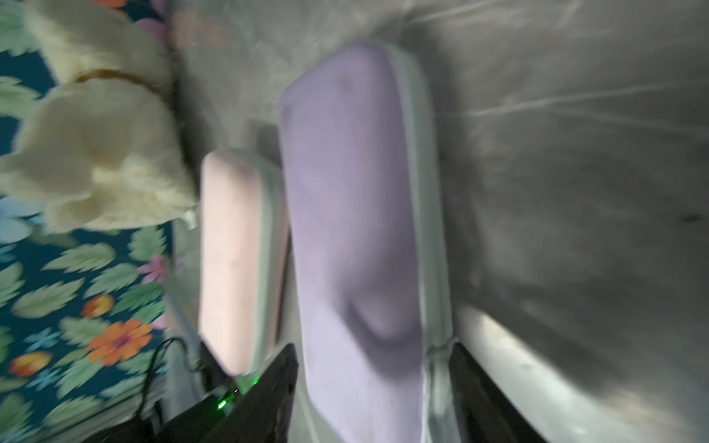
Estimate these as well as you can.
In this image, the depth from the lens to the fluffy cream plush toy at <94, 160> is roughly 252mm.
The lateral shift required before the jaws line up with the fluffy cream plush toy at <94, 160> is 279mm to the left.
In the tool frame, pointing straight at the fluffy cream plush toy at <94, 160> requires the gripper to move up.
